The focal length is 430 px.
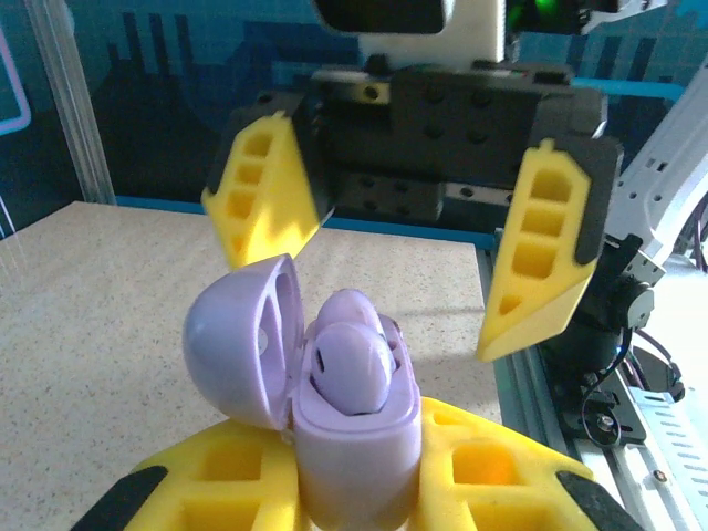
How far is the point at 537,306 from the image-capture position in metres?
0.115

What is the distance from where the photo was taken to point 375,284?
57.1cm

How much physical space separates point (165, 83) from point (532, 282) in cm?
74.6

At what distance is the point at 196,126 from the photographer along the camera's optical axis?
2.387 ft

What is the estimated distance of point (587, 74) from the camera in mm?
573

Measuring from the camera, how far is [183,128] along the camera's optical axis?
0.732m

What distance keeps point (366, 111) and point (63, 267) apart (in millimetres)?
571

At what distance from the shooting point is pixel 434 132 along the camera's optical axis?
6.50 inches

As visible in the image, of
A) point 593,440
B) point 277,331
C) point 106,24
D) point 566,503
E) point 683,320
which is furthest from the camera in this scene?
point 106,24

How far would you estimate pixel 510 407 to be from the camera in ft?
1.352

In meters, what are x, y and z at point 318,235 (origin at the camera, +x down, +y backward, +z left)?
(-0.047, -0.688, 0.057)

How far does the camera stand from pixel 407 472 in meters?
0.063

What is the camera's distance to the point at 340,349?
0.214 ft

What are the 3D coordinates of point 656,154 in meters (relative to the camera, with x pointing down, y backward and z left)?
(-0.092, -0.353, -0.251)

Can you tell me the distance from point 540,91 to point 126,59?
0.751 metres

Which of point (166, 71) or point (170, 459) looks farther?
point (166, 71)

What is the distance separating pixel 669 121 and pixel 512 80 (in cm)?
29.9

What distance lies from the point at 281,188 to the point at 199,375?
105 mm

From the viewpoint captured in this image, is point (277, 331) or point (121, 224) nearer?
point (277, 331)

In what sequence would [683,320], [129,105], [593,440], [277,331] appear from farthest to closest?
[129,105]
[683,320]
[593,440]
[277,331]

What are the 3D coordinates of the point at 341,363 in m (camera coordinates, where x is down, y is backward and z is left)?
(0.015, -0.064, 0.002)

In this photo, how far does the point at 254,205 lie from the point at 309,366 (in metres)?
0.088

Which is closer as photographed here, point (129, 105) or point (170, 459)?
point (170, 459)
